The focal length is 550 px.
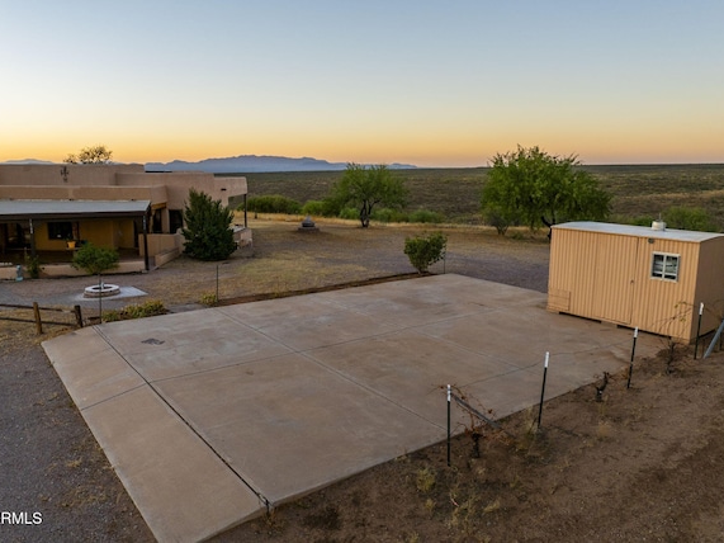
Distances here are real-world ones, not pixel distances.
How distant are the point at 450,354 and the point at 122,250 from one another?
19.9 m

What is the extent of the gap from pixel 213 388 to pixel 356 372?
8.72 feet

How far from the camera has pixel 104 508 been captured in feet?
20.6

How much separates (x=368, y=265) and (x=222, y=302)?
842cm

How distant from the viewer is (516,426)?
8.24 metres

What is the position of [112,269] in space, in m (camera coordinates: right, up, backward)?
(-9.78, 0.07, -21.46)

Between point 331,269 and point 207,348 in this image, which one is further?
point 331,269

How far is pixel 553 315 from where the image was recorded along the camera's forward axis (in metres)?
14.8

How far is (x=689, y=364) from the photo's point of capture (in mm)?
10982

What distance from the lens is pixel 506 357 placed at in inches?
450

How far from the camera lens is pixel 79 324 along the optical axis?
13429 millimetres

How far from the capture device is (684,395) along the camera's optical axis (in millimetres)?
9417

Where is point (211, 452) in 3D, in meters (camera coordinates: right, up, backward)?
(-2.05, -2.45, -7.46)

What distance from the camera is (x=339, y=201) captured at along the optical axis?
4214 cm

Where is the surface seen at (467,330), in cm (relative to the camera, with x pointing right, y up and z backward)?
(255, -143, -1336)

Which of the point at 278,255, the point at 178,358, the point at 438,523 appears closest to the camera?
the point at 438,523

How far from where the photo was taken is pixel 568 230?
568 inches

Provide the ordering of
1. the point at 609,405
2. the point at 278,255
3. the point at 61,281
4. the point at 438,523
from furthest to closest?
the point at 278,255 > the point at 61,281 > the point at 609,405 > the point at 438,523

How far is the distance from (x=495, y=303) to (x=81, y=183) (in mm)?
22833

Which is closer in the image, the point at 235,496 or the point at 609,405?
the point at 235,496

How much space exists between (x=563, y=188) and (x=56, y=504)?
3058 cm

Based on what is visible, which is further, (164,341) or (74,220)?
(74,220)

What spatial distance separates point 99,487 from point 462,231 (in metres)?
33.8
